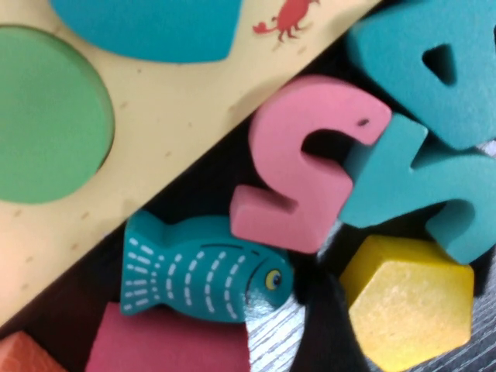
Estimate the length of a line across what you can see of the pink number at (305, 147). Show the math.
Physical size ≈ 3.9 cm
Edges: (255, 241), (342, 81)
Size in pixels = √((342 - 255)² + (241 - 81)²) = 182 px
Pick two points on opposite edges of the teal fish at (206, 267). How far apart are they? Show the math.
Physical size ≈ 3.8 cm
Edges: (123, 261), (293, 274)
Size in pixels = √((293 - 123)² + (274 - 261)²) = 170 px
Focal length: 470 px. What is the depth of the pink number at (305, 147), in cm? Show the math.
Distance = focal length · physical size / size in pixels = 470 · 3.9 / 182 = 10.1 cm
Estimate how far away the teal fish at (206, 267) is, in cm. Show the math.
Distance = focal length · physical size / size in pixels = 470 · 3.8 / 170 = 10.5 cm
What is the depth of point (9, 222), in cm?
10.4
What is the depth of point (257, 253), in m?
0.11
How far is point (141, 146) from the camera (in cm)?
9.9
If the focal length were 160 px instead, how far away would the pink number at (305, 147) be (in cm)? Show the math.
Distance = focal length · physical size / size in pixels = 160 · 3.9 / 182 = 3.4 cm
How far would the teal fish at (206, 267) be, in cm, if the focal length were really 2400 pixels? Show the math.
Distance = focal length · physical size / size in pixels = 2400 · 3.8 / 170 = 53.6 cm
